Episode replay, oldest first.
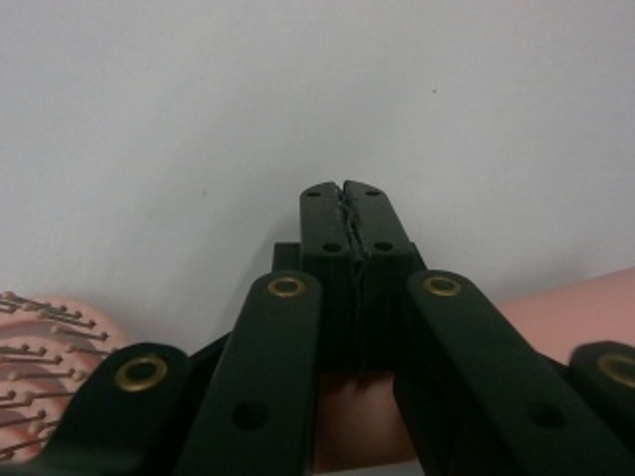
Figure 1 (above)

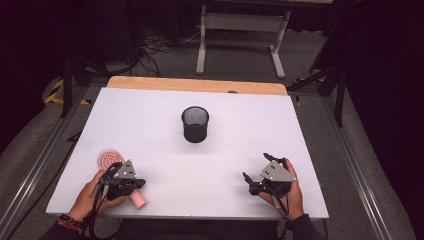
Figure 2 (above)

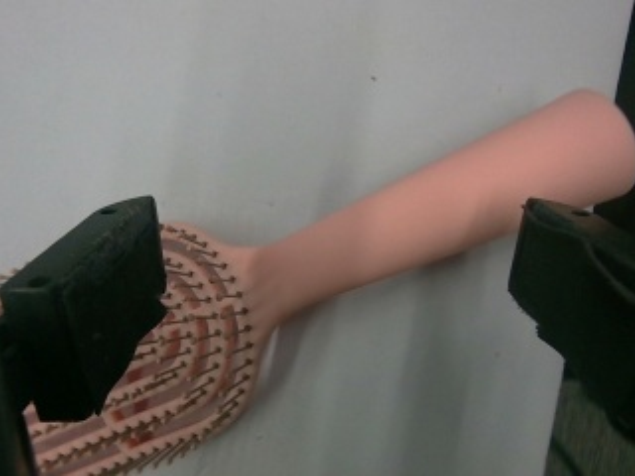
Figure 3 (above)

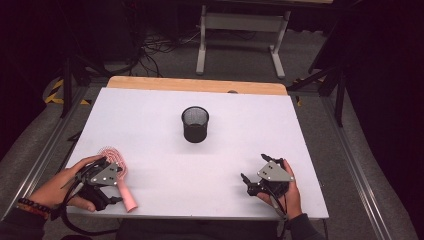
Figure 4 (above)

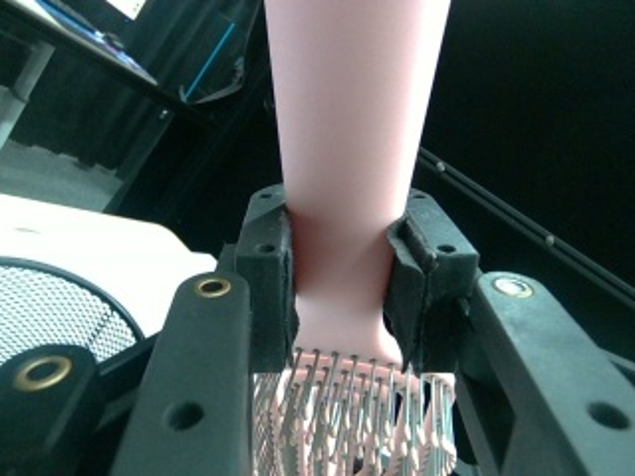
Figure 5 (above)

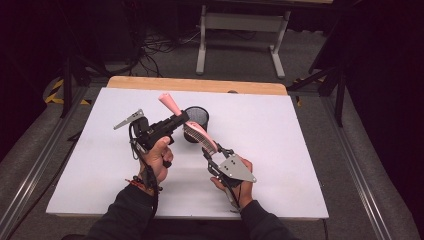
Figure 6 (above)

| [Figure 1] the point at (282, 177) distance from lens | 12 cm |
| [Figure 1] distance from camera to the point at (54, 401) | 10 cm |
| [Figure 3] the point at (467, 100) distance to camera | 13 cm |
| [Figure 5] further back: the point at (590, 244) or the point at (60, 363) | the point at (590, 244) |
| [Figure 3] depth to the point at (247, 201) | 14 cm |
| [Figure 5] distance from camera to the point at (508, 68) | 118 cm |
